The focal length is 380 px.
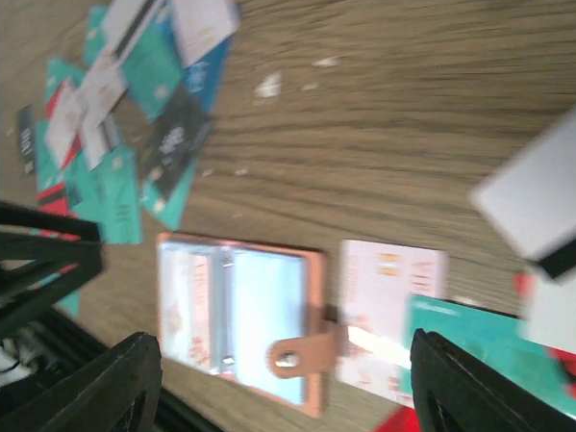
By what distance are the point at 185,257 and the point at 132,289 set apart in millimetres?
104

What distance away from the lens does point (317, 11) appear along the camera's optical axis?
216 millimetres

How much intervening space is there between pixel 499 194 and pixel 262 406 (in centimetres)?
20.6

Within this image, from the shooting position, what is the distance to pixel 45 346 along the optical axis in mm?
446

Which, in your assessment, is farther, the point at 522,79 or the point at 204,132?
the point at 204,132

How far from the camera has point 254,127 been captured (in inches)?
9.83

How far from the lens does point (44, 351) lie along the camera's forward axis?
44.8cm

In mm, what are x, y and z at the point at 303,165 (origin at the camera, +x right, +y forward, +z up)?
(9, 229, 31)

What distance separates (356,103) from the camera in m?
0.21

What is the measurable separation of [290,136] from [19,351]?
50.3 cm

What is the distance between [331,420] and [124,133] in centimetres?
28.7

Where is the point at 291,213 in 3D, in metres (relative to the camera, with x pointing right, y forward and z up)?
(0.002, 0.236, 0.002)

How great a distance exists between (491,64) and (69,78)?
398mm

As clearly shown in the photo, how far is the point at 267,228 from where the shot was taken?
0.25 metres

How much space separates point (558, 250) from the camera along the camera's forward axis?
15.6 cm

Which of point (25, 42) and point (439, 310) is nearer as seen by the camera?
point (439, 310)

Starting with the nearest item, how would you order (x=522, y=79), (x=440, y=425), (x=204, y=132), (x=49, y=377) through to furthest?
(x=440, y=425) < (x=522, y=79) < (x=204, y=132) < (x=49, y=377)

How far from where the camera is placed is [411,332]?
0.20 meters

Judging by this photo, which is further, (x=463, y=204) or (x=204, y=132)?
(x=204, y=132)

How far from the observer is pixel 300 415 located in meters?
0.24

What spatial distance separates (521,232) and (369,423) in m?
0.14

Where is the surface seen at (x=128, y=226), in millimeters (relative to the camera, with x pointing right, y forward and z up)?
(-147, 342, -10)

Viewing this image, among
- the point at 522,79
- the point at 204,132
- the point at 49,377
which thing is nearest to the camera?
the point at 522,79
